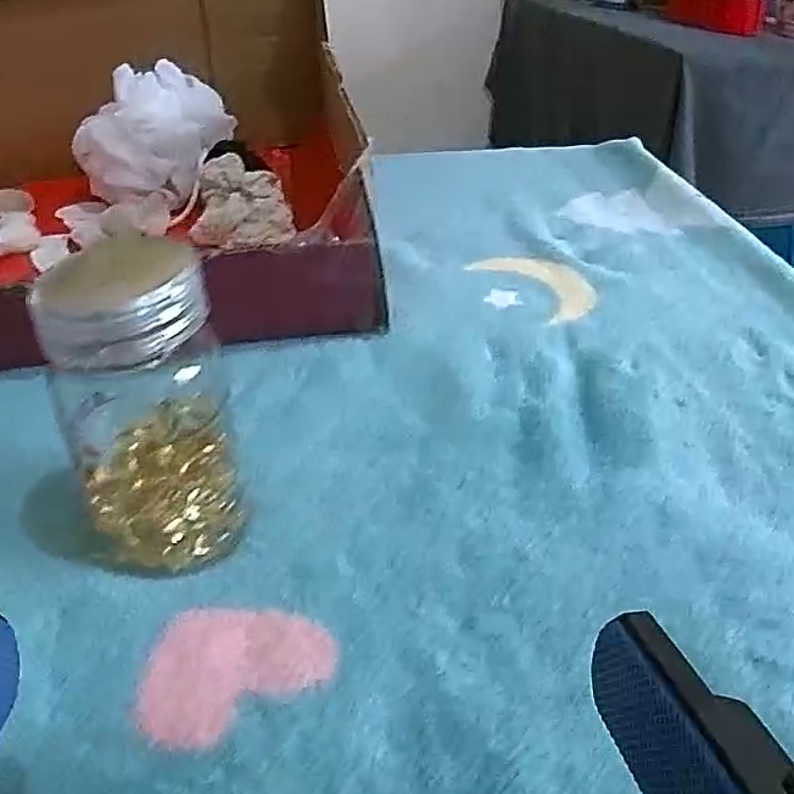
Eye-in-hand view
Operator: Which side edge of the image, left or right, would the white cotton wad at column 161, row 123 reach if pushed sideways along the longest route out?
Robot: Right.
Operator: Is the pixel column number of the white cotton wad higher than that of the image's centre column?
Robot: No.
